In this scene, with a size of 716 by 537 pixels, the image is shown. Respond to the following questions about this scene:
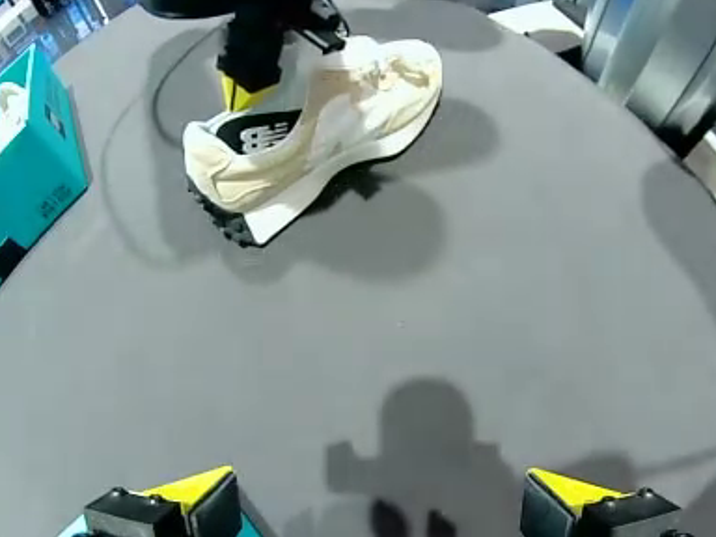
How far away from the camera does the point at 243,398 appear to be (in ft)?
0.969

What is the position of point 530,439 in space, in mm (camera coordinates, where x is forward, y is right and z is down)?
(260, 131, 128)

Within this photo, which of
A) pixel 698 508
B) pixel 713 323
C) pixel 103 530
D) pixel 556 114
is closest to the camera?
pixel 103 530

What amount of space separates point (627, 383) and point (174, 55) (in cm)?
75.0

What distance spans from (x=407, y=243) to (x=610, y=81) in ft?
2.158

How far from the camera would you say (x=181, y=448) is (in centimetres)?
28.1

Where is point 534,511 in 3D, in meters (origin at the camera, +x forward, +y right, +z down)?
(0.084, 0.047, 0.065)

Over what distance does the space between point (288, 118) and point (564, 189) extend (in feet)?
0.894

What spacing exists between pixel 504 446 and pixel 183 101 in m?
0.544

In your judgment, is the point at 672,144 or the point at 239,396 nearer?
the point at 239,396

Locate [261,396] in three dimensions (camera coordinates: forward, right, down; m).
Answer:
(0.295, -0.078, 0.098)

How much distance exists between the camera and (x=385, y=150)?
0.372 meters

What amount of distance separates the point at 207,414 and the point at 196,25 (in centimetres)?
65.5

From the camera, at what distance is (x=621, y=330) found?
0.288 m

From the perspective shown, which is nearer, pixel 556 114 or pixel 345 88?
pixel 345 88

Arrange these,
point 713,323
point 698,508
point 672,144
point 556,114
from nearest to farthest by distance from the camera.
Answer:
point 698,508
point 713,323
point 556,114
point 672,144

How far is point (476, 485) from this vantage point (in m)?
0.250

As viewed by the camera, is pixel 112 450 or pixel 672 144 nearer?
pixel 112 450

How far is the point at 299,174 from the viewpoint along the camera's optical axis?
1.067 feet

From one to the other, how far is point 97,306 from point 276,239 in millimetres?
207

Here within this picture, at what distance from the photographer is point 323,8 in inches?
7.89

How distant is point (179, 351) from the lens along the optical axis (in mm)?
317

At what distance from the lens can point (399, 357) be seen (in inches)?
11.75
